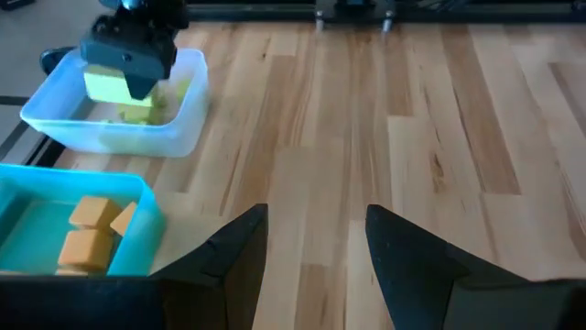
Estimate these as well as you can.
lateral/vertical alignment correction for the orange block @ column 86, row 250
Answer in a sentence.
Slide 20.3 cm to the left and 10.9 cm down.

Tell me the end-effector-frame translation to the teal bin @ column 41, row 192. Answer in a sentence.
Using the gripper's own axes, the move from the fingertips to the teal bin @ column 41, row 192 is 29.1 cm to the left, 8.1 cm down and 19.8 cm forward.

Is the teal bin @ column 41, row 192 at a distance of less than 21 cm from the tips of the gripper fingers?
no

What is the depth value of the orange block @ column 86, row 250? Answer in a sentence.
That's 27.0 cm.

